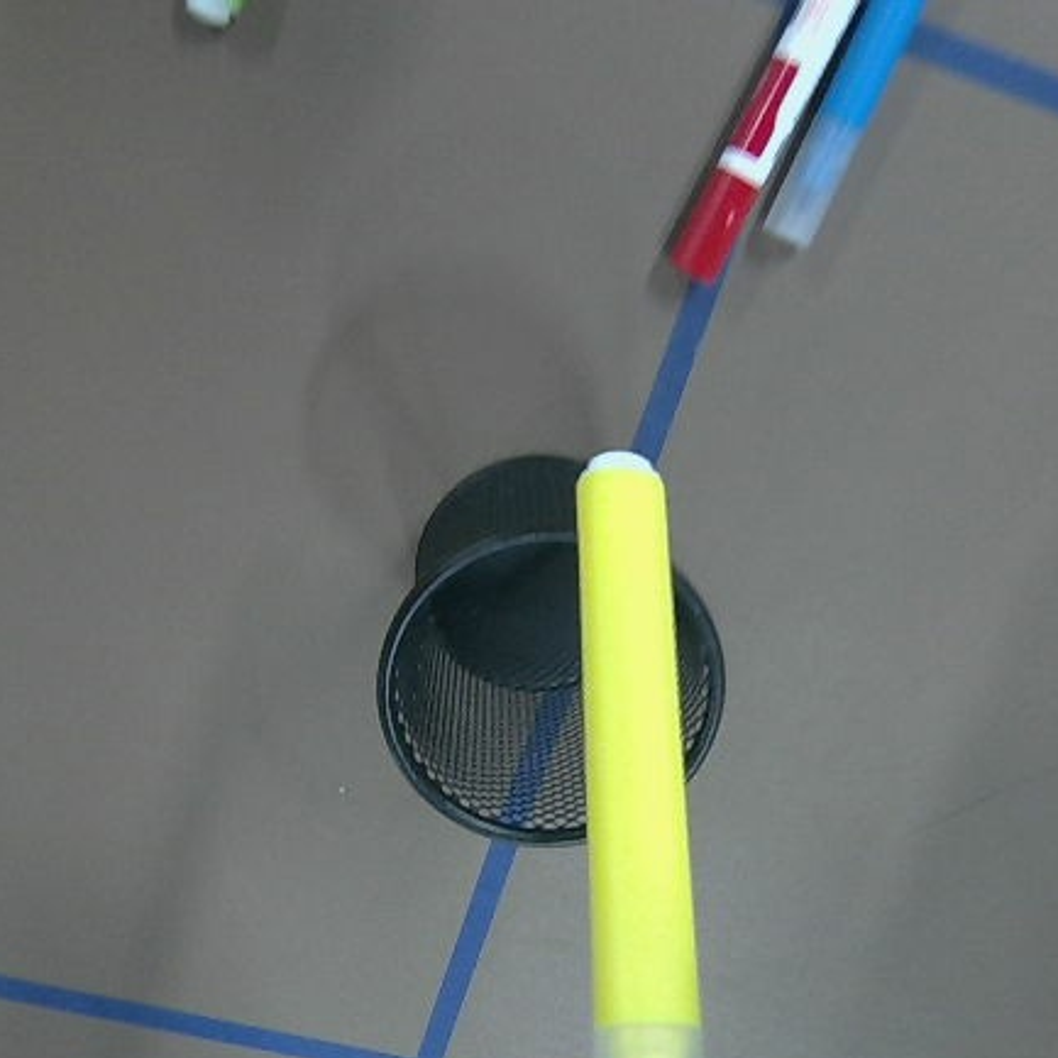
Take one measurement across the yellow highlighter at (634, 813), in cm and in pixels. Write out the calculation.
True size: about 1.4 cm
Edges: (587, 817), (685, 810)
Apparent size = sqrt((685 - 587)^2 + (817 - 810)^2) = 98 px
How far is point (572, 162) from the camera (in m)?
0.342
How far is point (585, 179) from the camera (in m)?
0.344
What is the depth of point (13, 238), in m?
0.339
